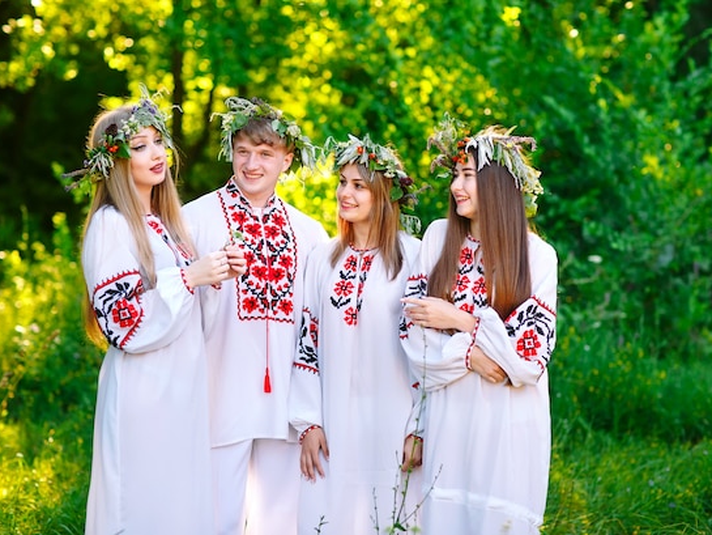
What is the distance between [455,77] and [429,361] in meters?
3.84

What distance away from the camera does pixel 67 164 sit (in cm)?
1788

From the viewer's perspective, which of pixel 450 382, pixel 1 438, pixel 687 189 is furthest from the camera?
pixel 687 189

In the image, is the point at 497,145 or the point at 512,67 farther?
the point at 512,67

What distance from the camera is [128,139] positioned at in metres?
4.27

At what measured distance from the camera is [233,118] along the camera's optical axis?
4.58 metres

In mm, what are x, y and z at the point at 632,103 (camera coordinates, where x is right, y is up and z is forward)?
(2078, 1225, 7970)

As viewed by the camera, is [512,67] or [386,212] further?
[512,67]

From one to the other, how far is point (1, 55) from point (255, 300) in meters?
11.9

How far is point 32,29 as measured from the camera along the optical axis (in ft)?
33.5

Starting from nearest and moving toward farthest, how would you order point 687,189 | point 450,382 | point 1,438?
point 450,382
point 1,438
point 687,189

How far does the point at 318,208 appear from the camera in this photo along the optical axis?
7.10m

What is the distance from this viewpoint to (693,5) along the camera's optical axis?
11.6 metres

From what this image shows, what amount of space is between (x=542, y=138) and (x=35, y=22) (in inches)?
186

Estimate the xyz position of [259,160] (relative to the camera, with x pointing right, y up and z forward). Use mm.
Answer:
(-417, 462, 4603)

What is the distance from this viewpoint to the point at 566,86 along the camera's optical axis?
805 cm

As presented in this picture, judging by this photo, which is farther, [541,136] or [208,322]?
[541,136]

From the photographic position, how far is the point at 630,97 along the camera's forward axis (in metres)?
7.89

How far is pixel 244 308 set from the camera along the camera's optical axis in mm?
4522

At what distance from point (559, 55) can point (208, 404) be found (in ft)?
15.9

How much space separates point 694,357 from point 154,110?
4609 millimetres

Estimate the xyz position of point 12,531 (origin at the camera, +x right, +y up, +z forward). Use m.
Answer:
(-1.51, -1.16, 4.70)

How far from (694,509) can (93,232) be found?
3162 millimetres
